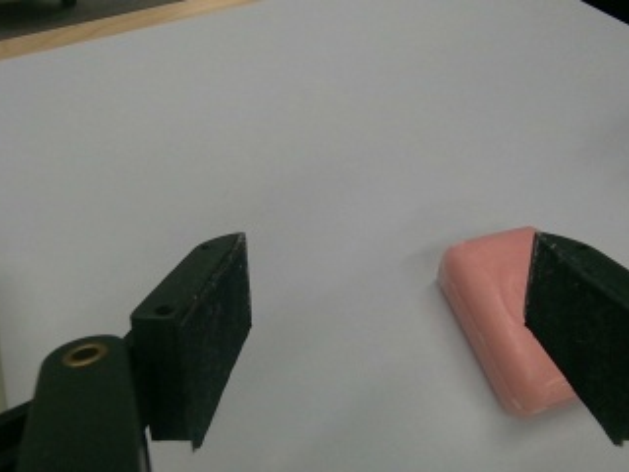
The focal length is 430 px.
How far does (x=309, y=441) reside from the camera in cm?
16.4

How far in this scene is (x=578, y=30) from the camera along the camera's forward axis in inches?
14.77

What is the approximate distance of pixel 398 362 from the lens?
0.183 m

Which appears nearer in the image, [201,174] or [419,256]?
[419,256]

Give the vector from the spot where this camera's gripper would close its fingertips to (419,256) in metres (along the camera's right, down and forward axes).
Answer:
(0.036, 0.004, 0.106)

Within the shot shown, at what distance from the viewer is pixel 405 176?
9.97 inches

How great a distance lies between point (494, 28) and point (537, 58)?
54 mm

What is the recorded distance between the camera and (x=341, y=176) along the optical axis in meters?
0.252

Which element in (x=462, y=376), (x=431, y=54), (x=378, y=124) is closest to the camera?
(x=462, y=376)

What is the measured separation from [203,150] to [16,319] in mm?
129

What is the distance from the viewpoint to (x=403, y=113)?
291 mm

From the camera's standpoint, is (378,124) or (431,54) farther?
(431,54)

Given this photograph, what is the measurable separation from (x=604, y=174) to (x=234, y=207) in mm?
229

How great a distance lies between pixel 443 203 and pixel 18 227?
0.741ft

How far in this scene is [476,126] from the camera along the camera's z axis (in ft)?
0.931

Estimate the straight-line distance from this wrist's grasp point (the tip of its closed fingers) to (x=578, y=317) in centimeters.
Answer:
4.8

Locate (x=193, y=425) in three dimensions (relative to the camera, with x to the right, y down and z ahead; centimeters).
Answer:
(-2.0, 3.1, 7.2)

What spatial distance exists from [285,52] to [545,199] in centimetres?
22.1

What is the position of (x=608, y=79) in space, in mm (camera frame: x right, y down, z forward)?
(237, -126, 325)

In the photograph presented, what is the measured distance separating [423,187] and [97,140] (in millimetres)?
200

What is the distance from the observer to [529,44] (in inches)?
14.05

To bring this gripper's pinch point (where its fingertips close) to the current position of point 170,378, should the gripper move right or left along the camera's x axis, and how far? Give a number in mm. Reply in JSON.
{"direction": "left", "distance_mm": 41}

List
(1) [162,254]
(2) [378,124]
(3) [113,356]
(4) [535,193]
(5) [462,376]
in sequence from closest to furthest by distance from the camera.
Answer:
1. (3) [113,356]
2. (5) [462,376]
3. (1) [162,254]
4. (4) [535,193]
5. (2) [378,124]

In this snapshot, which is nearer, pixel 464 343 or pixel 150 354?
pixel 150 354

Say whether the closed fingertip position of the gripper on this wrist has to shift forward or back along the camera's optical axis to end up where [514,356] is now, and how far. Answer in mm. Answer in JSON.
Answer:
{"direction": "forward", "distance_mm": 48}

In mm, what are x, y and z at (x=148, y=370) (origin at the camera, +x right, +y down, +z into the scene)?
(-26, 21, 70)

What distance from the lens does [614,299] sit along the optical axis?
6.9cm
